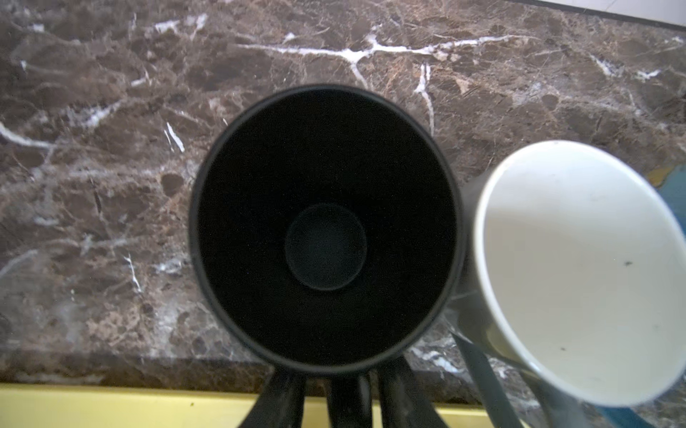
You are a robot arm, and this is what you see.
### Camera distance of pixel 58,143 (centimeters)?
17.5 cm

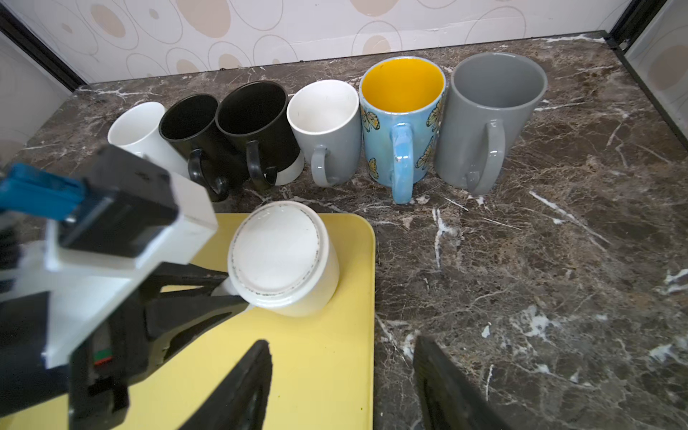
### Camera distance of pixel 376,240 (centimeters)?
28.9 cm

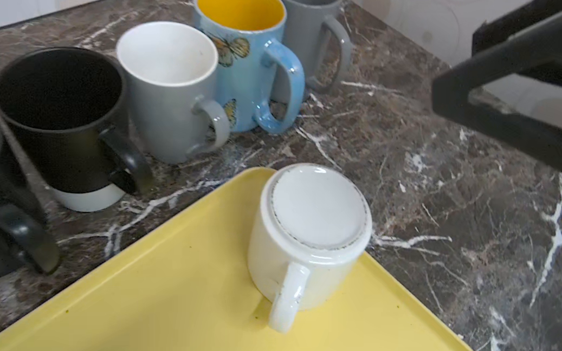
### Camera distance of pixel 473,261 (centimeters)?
36.5 cm

